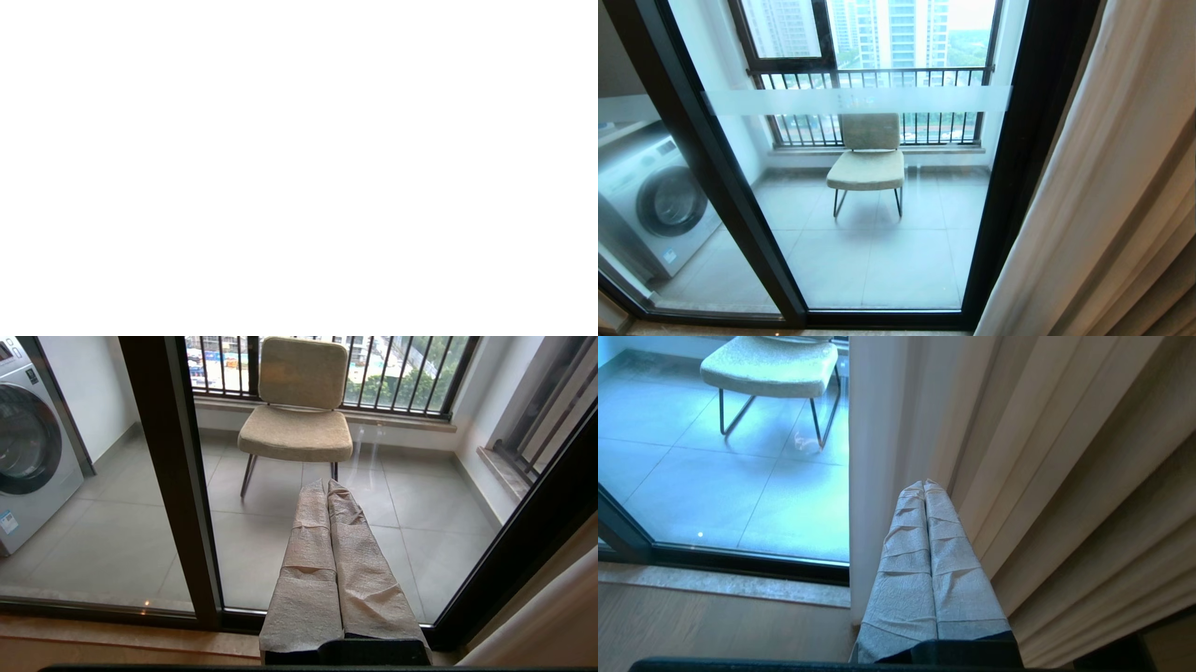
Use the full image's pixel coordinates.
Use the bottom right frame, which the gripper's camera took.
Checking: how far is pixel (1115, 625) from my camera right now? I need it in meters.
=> 0.573
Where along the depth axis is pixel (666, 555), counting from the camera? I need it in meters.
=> 1.151
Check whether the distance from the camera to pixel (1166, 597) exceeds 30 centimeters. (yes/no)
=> Yes
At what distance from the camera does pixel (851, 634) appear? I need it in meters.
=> 1.101
